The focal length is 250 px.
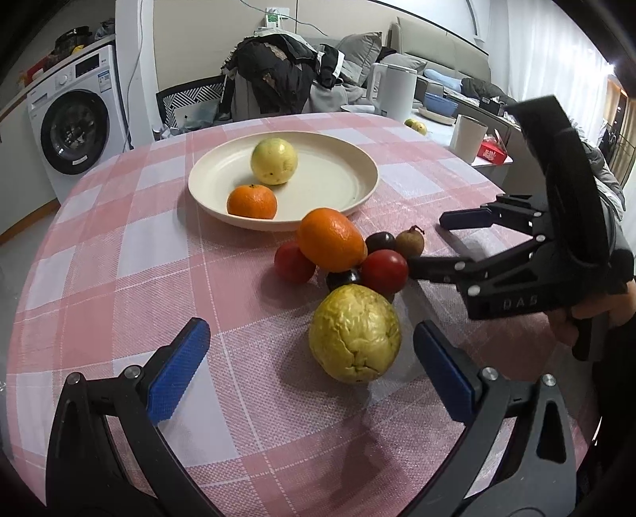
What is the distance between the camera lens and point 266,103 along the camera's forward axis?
3.714 feet

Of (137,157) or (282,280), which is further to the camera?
(137,157)

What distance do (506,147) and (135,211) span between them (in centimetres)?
155.7

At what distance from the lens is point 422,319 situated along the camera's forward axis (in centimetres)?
17.0

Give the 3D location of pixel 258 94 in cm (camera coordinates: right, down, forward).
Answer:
(-28.3, -83.3, 109.1)

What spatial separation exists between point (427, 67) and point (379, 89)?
1.875 meters

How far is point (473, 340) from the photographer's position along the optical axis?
0.155 metres

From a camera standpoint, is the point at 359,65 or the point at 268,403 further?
the point at 359,65

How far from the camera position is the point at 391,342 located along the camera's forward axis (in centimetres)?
11.4

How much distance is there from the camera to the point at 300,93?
110.7 centimetres

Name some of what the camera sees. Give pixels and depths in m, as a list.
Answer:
- plate (357, 187): 0.283 m
- wrinkled yellow fruit (355, 333): 0.112 m
- counter (119, 254): 0.200 m

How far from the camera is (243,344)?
0.154 metres

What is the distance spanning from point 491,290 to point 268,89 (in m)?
1.270

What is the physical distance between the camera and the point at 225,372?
13.8cm

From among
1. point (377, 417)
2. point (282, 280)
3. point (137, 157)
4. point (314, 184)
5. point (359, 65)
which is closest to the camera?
point (377, 417)

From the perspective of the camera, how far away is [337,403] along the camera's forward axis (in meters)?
0.128

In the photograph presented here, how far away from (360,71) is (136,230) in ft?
5.691

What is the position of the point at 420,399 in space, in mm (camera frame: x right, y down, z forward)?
(72, 98, 128)
